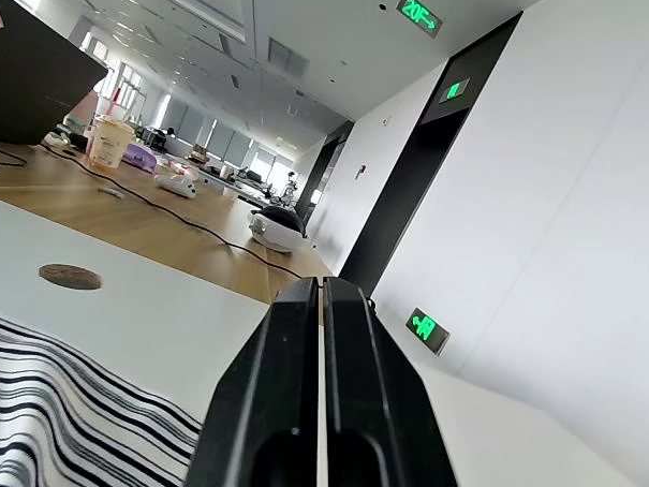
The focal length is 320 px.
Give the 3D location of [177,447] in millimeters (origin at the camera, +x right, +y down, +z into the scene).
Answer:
(-83, 116, 178)

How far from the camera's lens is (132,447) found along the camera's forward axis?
16.6cm

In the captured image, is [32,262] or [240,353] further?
[32,262]

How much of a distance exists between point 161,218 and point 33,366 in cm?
51.6

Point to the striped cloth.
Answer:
(48, 419)

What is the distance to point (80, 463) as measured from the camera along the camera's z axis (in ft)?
0.478

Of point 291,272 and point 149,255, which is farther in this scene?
point 291,272

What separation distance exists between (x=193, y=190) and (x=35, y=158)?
0.420 meters

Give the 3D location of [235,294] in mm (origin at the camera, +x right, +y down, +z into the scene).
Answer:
(-123, 71, 445)

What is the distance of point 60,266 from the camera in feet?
1.015

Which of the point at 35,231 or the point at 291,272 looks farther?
the point at 291,272

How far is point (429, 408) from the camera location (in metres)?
0.058

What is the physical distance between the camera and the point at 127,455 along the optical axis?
0.525 ft

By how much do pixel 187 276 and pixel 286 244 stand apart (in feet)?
1.589

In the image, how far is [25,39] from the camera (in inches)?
19.45

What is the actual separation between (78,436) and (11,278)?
0.175 m

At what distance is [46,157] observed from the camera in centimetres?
69.1

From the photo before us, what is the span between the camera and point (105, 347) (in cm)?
23.2
